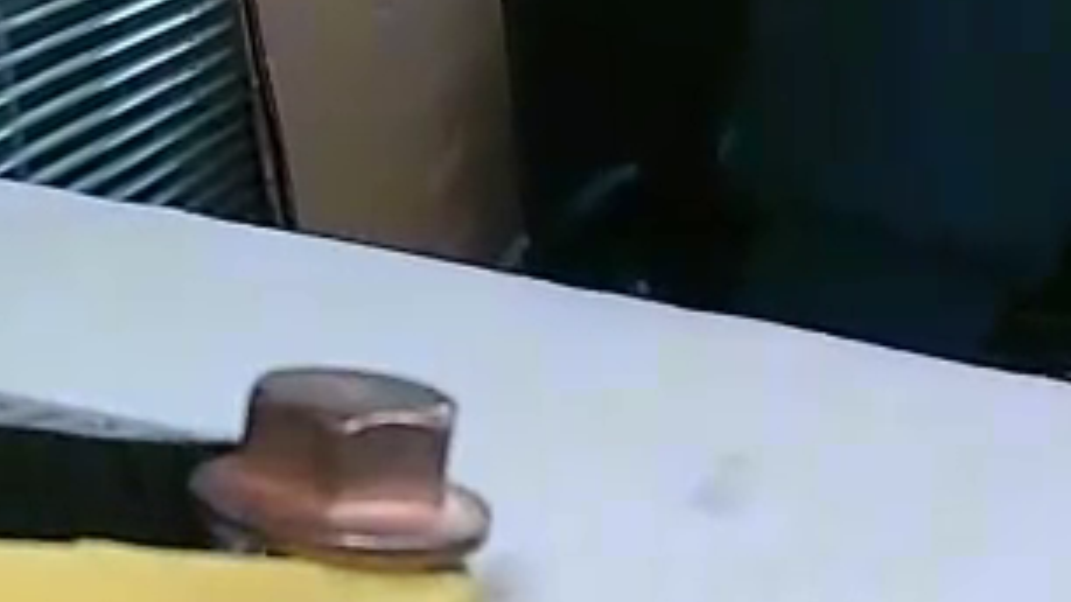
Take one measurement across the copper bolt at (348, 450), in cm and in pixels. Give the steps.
Real size: about 1.4 cm
Opposite edges: (332, 557), (361, 373)
Size in pixels = sqrt((361 - 332)^2 + (557 - 373)^2) = 186 px
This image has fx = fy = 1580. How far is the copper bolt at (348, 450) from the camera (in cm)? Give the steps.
Depth = focal length * real size / size in pixels = 1580 * 1.4 / 186 = 11.9 cm
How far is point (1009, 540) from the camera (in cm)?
41.0
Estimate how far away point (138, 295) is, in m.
0.554
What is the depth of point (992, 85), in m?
0.545
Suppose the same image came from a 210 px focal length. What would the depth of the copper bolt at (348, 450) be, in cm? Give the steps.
Depth = focal length * real size / size in pixels = 210 * 1.4 / 186 = 1.6 cm
